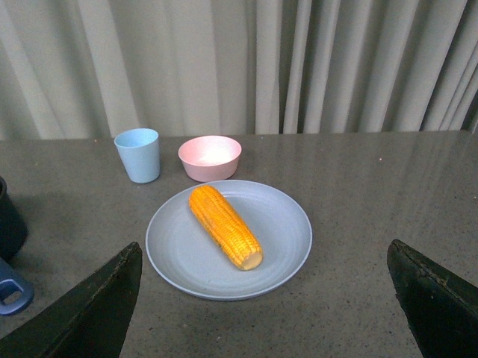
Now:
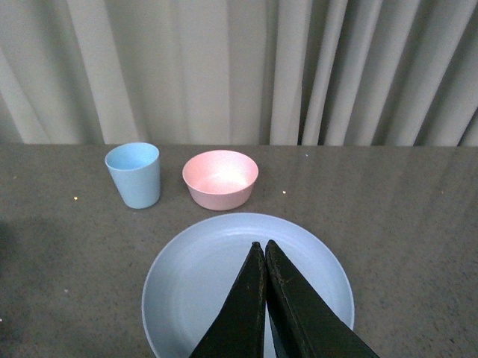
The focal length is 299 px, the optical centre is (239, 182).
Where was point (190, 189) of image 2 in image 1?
[185, 164]
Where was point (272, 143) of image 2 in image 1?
[257, 133]
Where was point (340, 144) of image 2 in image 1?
[317, 131]
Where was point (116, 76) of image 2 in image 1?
[122, 77]
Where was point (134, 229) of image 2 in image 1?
[138, 197]
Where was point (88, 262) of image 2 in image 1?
[101, 221]
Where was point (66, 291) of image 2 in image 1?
[84, 240]
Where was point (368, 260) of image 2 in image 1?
[331, 214]
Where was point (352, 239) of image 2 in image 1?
[320, 200]
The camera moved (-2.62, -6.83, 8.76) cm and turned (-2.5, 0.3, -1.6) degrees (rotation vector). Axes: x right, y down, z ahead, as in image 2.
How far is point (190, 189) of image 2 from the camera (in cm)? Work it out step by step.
Same point in image 1: (185, 164)
Lens distortion: small
With the camera's turn undone = (185, 164) rotated by (2.5, -0.3, 1.6) degrees = (184, 149)
Shift in y = 149 - 189 = -40 px
Pixels from centre = 149 - 182 = -33 px
Depth = (focal length * move down - pixels from centre * move ahead) / shift = (299 * (-6.83) - (-33) * 8.76) / (-40) = (-2042.17 - (-289.08)) / (-40) = -1753.09 / (-40) = 43.8 cm
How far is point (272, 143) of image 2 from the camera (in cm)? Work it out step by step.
Same point in image 1: (257, 133)
Lens distortion: small
With the camera's turn undone = (257, 133) rotated by (2.5, -0.3, 1.6) degrees = (257, 120)
Shift in y = 120 - 143 = -23 px
Pixels from centre = 120 - 182 = -62 px
Depth = (focal length * move down - pixels from centre * move ahead) / shift = (299 * (-6.83) - (-62) * 8.76) / (-23) = (-2042.17 - (-543.12)) / (-23) = -1499.05 / (-23) = 65.2 cm
